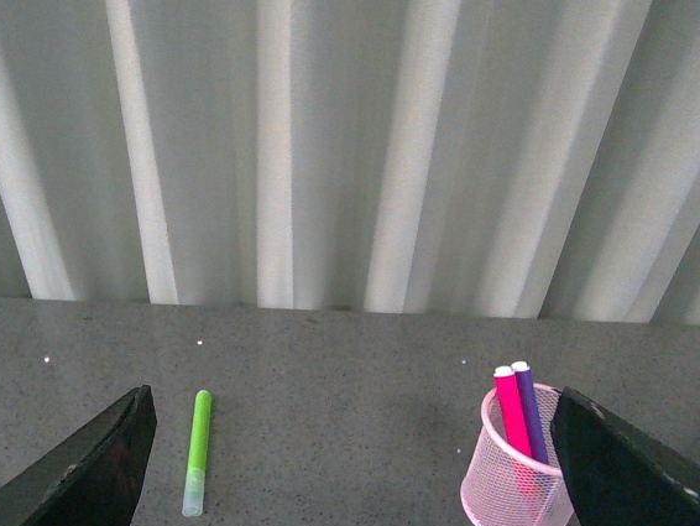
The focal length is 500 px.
What side-to-side motion aligns the claw with the purple pen at pixel <525, 384> in cm? Answer in JSON. Count right as positive.
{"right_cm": 15.8}
Report the distance the purple pen at pixel <525, 384> lies ahead of the fingertips along the gripper's heading. Use cm. Answer in JSON.
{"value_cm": 21.4}
